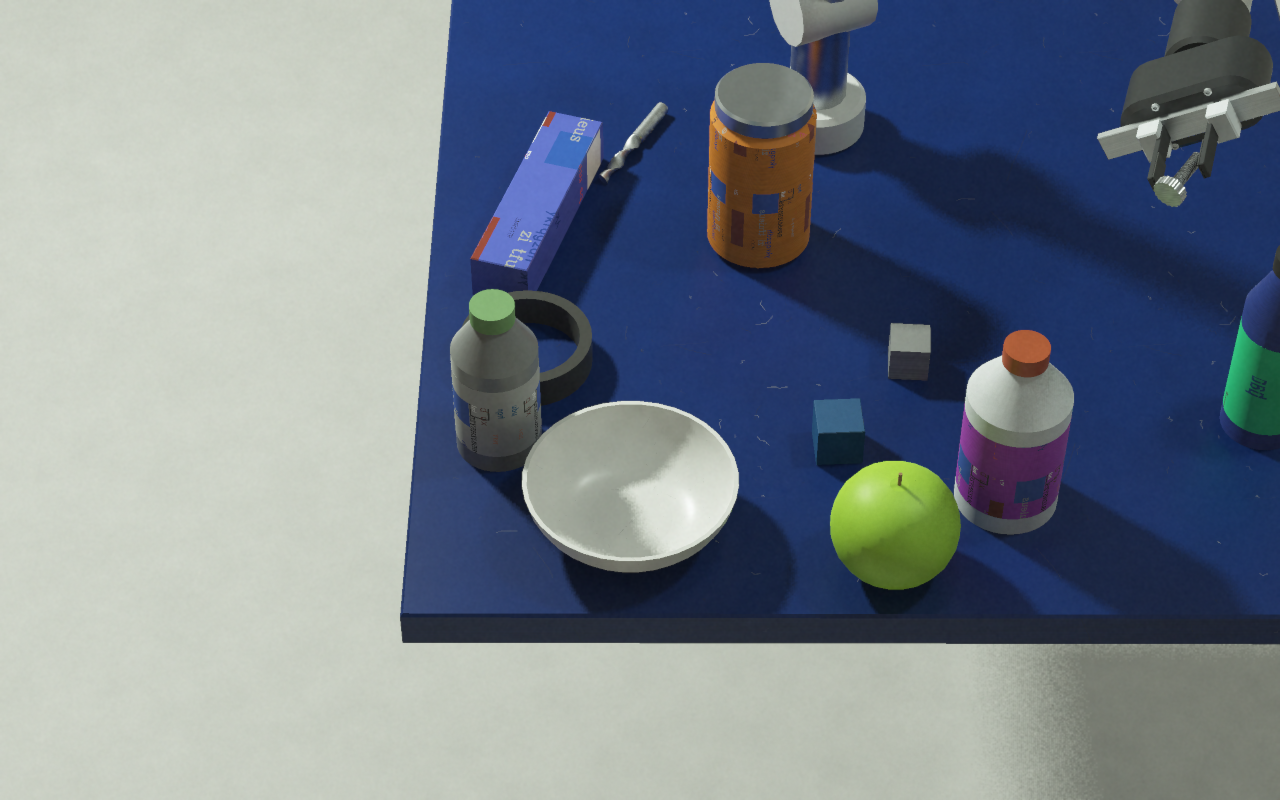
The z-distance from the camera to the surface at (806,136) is 6 feet.
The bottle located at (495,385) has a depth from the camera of 6 feet.
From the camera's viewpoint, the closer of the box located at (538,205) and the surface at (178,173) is the box located at (538,205).
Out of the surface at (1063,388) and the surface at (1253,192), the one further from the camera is the surface at (1253,192).
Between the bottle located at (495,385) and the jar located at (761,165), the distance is 1 foot.
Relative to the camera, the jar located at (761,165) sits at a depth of 6 feet.
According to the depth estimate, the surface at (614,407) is 6 feet from the camera.
